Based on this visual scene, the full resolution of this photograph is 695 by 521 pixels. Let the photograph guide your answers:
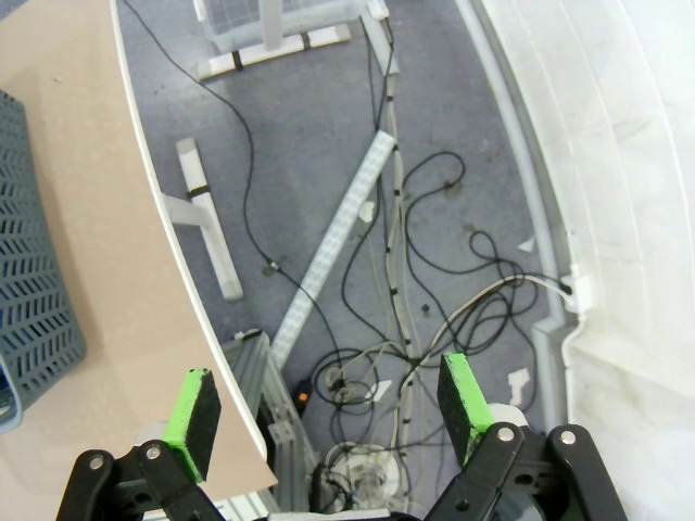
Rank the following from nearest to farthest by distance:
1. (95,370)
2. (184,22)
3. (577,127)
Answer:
(95,370) → (577,127) → (184,22)

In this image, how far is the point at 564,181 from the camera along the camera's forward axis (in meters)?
1.15

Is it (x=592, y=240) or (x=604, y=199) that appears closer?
(x=604, y=199)

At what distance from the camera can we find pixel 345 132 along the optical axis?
1.18 m

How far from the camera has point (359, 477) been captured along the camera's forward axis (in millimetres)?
1232

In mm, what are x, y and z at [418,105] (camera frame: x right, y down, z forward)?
(232, -535, 1200)

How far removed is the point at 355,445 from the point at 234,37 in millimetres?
1380

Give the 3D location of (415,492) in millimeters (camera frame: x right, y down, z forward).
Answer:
(258, 842, 1327)

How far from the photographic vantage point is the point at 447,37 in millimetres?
1188

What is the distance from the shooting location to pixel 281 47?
3.635ft

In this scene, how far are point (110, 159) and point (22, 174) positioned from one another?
0.303 feet

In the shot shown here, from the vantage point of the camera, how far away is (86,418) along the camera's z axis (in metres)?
0.32

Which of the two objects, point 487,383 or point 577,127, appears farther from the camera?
point 487,383

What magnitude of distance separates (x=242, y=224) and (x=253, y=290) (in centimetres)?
20.6

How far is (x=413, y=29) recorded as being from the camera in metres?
1.17

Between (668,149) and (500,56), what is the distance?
69.3 centimetres

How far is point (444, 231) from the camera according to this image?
49.13 inches
